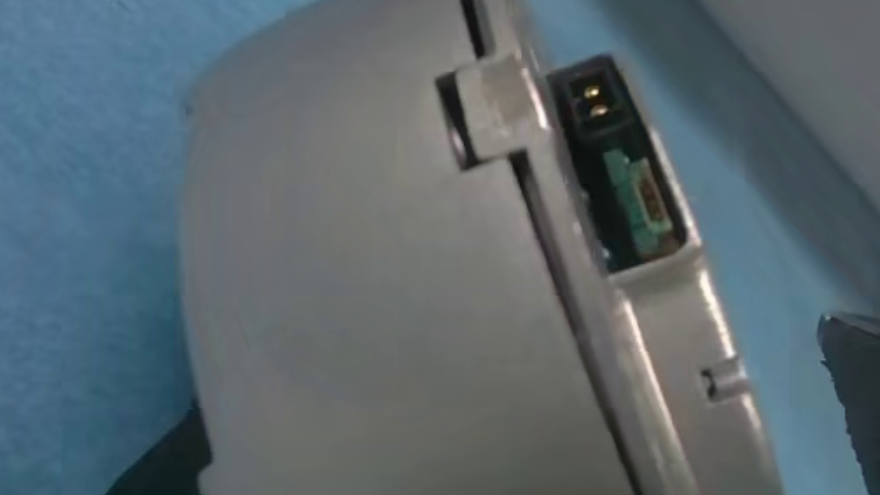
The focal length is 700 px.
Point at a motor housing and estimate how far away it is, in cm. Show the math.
Location: (422, 406)
Opposite edges: (210, 447), (711, 273)
Span in pixels = sqrt((711 - 210)^2 + (447 - 273)^2) = 530 px
Real span ≈ 4.9 cm
Depth = focal length * real span / span in pixels = 700 * 4.9 / 530 = 6.5 cm
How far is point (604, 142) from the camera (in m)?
0.073
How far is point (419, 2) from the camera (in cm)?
7.2
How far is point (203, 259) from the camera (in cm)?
6.6
